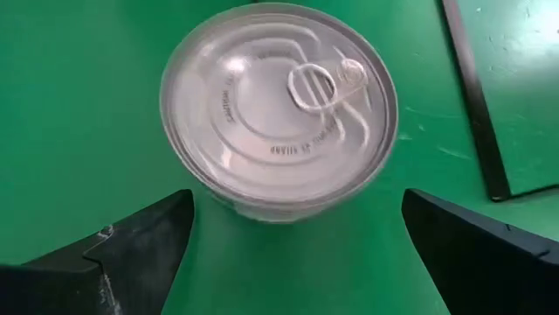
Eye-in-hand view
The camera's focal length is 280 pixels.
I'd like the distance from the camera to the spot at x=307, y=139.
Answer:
9.6 centimetres
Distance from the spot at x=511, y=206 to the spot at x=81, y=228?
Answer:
19.5 centimetres
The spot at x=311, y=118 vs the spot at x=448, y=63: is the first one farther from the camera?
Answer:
no
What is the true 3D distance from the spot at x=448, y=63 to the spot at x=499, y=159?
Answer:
6.1 centimetres
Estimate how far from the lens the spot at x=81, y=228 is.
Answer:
11.8 centimetres
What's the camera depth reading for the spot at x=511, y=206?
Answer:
13.5 centimetres
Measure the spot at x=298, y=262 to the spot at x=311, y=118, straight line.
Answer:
6.1 centimetres
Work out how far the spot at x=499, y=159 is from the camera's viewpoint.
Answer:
14.2 centimetres
